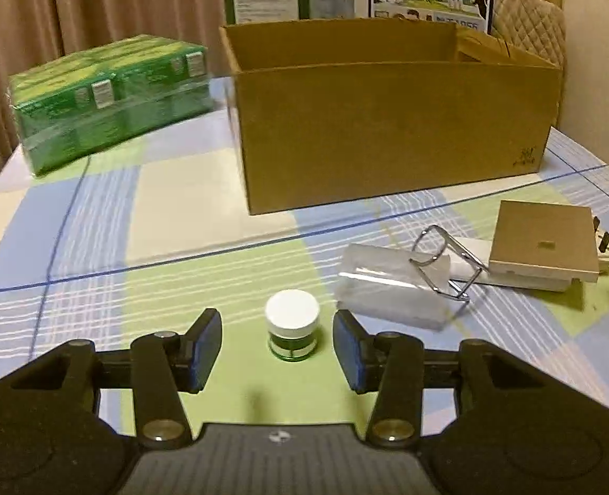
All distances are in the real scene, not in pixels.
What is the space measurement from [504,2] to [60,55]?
4.588ft

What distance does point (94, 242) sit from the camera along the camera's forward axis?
31.0 centimetres

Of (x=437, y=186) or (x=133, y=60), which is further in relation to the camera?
(x=133, y=60)

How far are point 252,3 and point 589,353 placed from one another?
0.533m

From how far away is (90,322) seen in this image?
245 millimetres

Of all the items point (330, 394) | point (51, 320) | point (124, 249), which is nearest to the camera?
point (330, 394)

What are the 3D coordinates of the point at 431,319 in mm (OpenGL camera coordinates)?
(82, -47, -241)

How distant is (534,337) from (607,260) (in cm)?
11.3

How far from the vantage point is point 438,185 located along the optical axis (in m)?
0.366

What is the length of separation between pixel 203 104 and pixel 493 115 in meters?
0.372

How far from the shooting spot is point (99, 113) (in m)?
0.406

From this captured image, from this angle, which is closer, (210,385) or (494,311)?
(210,385)

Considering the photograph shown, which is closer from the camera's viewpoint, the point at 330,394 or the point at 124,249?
the point at 330,394

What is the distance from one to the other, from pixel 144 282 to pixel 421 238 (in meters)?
0.220

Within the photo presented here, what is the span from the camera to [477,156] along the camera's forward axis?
354 millimetres

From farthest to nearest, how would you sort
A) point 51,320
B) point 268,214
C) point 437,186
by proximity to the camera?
point 437,186 → point 268,214 → point 51,320

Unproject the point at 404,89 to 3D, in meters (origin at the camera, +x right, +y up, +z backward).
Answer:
(0.081, 0.124, -0.289)

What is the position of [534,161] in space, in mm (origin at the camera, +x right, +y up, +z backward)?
(262, 92, -382)

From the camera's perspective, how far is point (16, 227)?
322mm

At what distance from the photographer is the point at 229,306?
0.263 metres

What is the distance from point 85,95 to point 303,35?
0.272 meters

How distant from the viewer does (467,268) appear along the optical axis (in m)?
0.273

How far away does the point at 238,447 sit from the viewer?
0.059 metres
